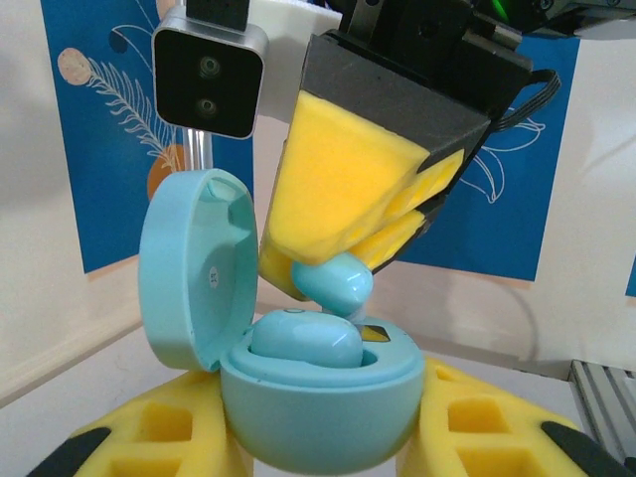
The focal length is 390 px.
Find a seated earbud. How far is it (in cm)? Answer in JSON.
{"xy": [303, 341], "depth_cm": 7.4}
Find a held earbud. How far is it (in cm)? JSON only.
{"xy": [337, 283], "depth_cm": 9.2}
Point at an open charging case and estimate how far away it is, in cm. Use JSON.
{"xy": [318, 422], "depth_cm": 6.6}
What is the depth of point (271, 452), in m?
0.070
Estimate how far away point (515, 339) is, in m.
0.670
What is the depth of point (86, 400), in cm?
52.0
